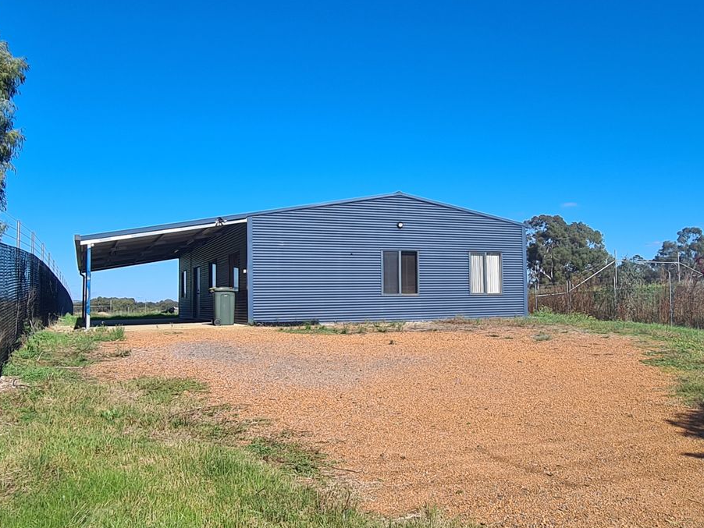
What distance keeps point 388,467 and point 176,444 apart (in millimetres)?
1707

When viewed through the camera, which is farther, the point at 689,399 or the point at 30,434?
the point at 689,399

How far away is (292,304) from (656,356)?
11.3 meters

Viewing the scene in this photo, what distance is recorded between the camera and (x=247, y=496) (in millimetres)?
4283

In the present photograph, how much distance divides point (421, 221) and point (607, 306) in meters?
7.16

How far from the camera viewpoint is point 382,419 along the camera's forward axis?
275 inches

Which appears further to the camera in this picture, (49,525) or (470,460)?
(470,460)

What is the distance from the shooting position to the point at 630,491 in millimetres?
4525

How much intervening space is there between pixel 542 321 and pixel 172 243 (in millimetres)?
13391

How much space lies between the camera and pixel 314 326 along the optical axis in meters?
19.4

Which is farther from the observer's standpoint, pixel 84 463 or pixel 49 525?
pixel 84 463

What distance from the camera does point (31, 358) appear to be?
10.8 m

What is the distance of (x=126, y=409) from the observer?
22.9 feet

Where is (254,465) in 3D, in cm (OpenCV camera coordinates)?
(-68, 144, 502)

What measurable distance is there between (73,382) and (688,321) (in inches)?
675

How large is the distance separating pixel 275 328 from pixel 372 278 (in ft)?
12.4

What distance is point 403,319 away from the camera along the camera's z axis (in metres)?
21.2

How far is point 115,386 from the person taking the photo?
28.3 ft

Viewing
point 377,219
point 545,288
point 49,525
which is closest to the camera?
point 49,525

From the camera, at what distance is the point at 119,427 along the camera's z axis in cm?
622

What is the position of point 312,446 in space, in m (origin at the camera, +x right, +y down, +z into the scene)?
(-0.32, 1.53, 5.87)

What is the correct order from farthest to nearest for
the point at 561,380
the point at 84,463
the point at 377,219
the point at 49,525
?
the point at 377,219 > the point at 561,380 > the point at 84,463 > the point at 49,525

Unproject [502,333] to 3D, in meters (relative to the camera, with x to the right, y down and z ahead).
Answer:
(3.57, 1.65, 16.21)
